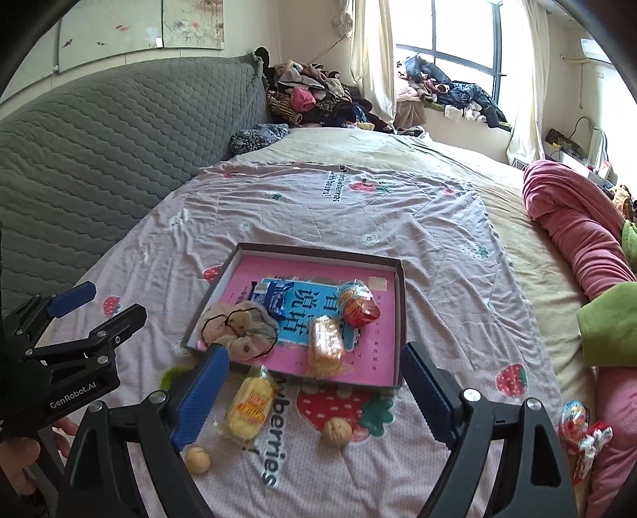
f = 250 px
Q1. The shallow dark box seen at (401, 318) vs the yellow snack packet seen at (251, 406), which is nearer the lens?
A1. The yellow snack packet is nearer the lens.

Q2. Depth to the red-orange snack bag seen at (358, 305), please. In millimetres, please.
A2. About 317 mm from the camera.

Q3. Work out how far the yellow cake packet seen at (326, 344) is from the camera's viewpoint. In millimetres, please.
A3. Roughly 285 mm.

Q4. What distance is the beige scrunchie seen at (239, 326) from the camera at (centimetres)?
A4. About 32.0 cm from the camera.

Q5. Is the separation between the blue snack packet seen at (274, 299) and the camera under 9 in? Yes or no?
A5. no

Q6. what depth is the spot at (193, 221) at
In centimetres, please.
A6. About 56.0 cm from the camera.

